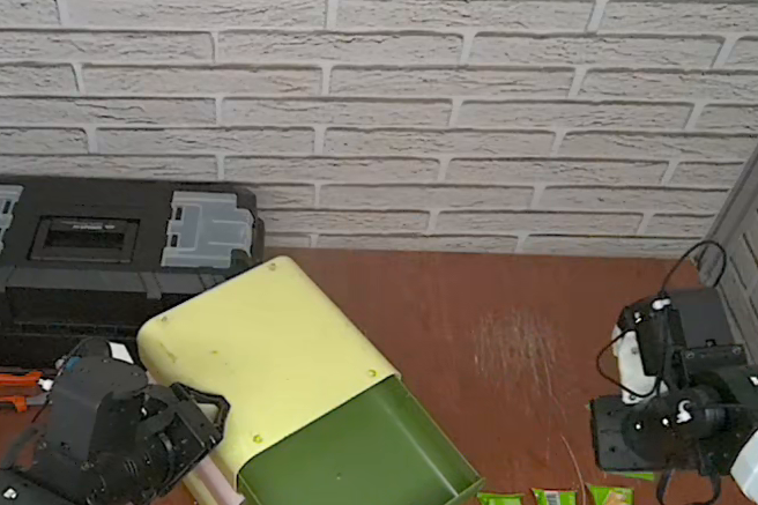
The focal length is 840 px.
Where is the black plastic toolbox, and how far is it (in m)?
(6, 272), 0.972 m
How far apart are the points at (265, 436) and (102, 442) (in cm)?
22.3
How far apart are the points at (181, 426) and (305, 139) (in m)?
0.561
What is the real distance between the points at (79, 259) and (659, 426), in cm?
64.7
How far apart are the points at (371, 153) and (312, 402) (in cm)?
47.1
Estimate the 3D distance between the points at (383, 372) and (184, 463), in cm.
23.3
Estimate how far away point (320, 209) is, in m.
1.214
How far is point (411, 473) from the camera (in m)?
0.846
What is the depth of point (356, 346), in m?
0.849
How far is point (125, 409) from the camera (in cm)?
60.0
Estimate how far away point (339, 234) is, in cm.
124.6
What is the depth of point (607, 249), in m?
1.262
